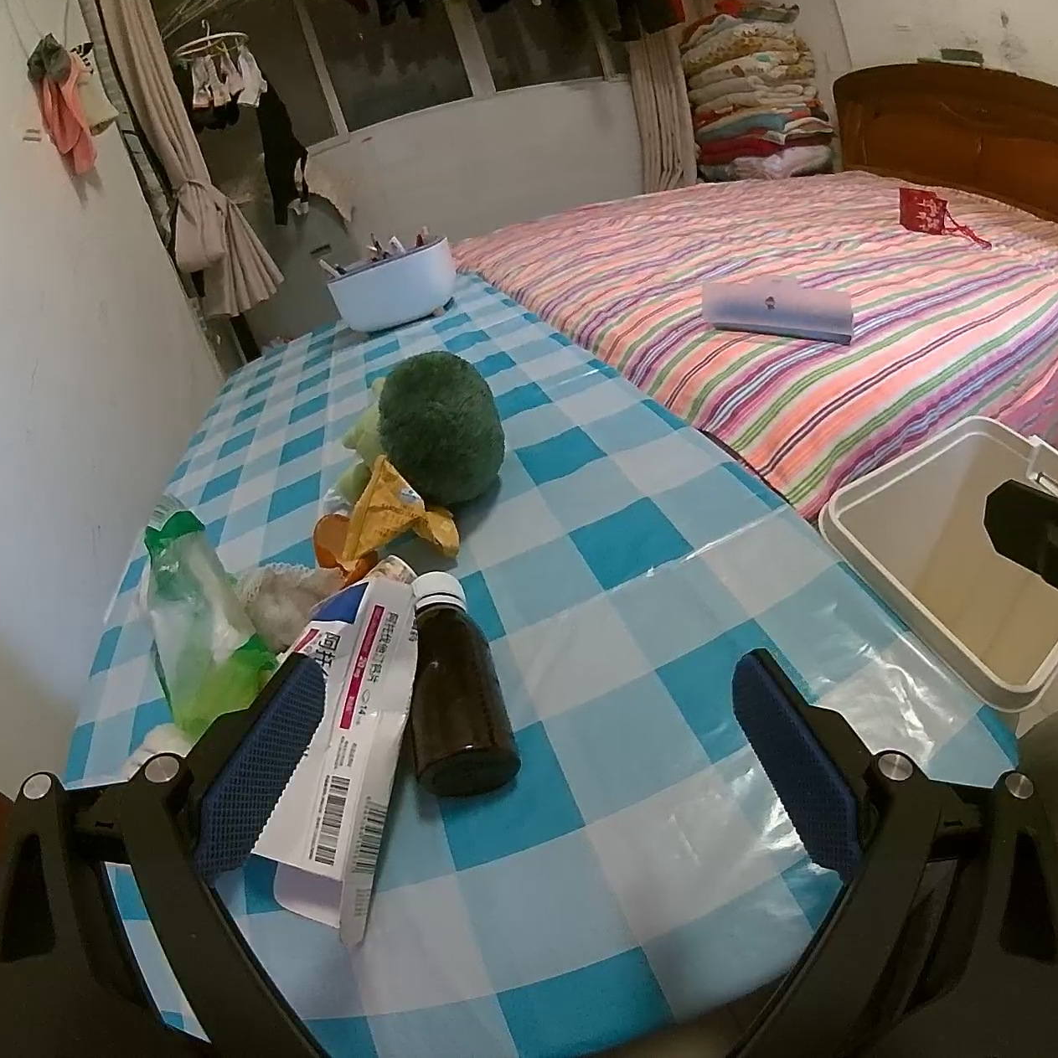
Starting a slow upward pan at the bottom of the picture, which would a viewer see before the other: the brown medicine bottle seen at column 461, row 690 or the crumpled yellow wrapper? the brown medicine bottle
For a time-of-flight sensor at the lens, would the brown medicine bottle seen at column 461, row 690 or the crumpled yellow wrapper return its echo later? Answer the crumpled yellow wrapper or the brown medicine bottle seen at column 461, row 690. the crumpled yellow wrapper
